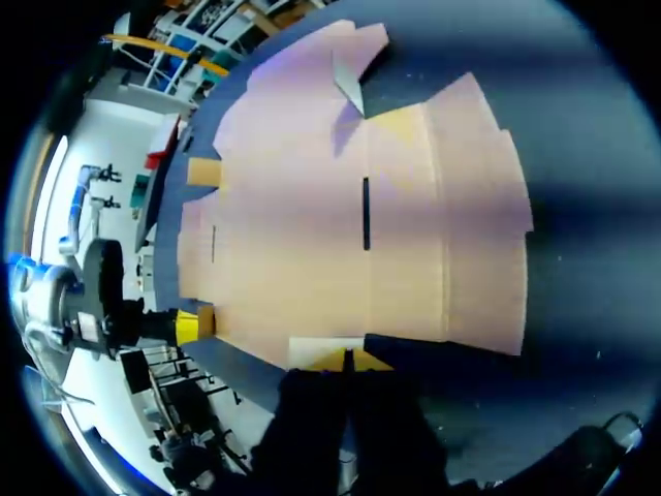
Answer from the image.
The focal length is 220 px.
Question: The spot at (180, 223) and the spot at (235, 407): which is further from the camera?
Answer: The spot at (235, 407)

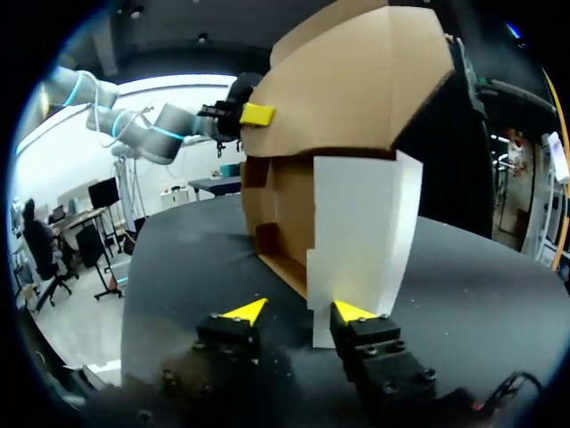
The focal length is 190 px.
Question: The spot at (252, 129) and the spot at (361, 111): which is further from the camera?
Answer: The spot at (252, 129)

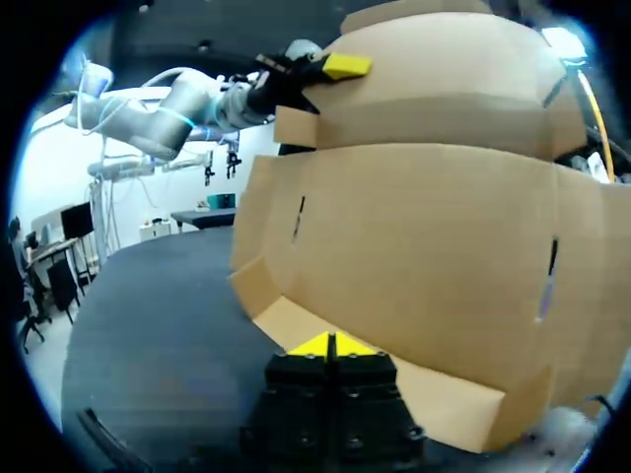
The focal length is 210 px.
Question: The spot at (213, 330) and the spot at (410, 241): which is further from the camera?
Answer: The spot at (213, 330)

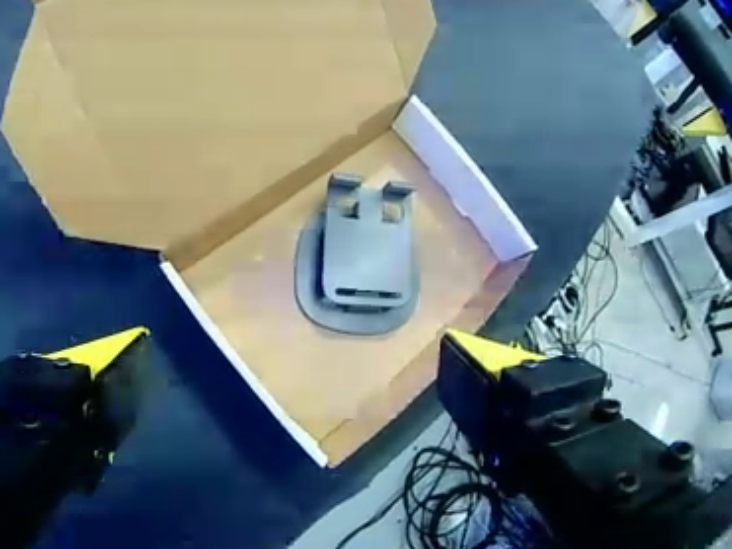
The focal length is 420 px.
Question: The spot at (196, 311) and the spot at (632, 109): which is further from the camera?
Answer: The spot at (632, 109)

